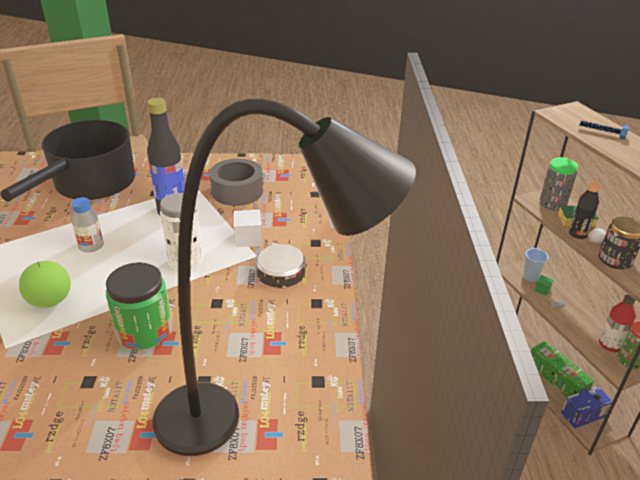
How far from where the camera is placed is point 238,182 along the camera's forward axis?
1240mm

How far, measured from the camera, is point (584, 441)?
1.909 metres

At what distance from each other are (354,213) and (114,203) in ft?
2.652

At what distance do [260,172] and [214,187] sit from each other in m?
0.097

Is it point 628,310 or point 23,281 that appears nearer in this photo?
point 23,281

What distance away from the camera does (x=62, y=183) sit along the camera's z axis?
1252 mm

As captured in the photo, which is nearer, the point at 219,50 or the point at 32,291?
the point at 32,291

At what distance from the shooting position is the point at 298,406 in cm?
87.1

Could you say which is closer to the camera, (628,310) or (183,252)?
(183,252)

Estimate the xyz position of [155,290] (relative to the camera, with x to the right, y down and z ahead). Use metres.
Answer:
(-0.236, 0.072, 0.902)

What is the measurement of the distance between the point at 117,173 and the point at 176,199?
29.1 centimetres

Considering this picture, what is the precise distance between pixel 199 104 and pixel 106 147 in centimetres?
246.0

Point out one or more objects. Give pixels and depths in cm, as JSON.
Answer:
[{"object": "pot", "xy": [84, 171], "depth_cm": 122.5}]

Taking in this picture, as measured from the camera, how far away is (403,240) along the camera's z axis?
1.345 metres

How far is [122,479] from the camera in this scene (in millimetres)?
778

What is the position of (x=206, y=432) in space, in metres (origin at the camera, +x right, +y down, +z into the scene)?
(-0.147, 0.249, 0.814)

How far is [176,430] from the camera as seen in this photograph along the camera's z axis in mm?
815

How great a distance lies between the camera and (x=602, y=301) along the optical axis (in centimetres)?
243.0
